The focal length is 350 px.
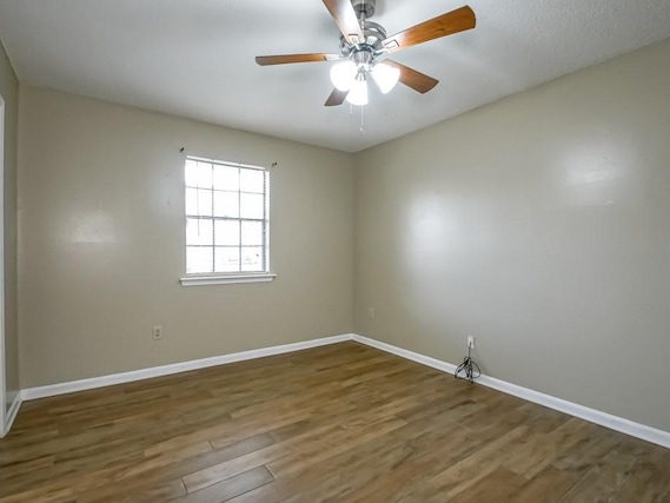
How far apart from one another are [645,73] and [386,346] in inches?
131

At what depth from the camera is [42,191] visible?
2849 mm

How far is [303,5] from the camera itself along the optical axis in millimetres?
1874

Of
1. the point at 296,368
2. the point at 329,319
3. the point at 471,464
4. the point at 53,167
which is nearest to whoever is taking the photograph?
the point at 471,464

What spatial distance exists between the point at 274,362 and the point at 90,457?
1890mm

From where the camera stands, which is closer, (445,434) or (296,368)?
(445,434)

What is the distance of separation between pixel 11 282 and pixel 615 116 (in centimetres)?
444

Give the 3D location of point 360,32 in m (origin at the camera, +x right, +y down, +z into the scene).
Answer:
(0.13, -1.08, 1.71)

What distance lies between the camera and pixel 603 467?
1939 millimetres

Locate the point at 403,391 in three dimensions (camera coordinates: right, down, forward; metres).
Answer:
(0.59, 1.21, 2.99)

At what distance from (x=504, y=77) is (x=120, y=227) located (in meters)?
3.47

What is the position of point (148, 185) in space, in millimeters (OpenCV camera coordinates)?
(-1756, -624, 3302)

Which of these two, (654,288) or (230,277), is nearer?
(654,288)

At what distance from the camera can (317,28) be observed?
2.07 meters

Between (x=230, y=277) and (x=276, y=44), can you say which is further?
(x=230, y=277)

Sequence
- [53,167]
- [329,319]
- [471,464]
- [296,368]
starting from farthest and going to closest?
[329,319], [296,368], [53,167], [471,464]

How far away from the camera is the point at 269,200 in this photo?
13.2 ft

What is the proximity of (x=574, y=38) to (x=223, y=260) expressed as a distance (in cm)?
348

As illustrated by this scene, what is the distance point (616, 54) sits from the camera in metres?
2.32

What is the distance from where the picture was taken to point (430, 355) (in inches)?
144

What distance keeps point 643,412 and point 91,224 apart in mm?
4402

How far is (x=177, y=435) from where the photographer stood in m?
2.28

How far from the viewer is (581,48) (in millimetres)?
2257
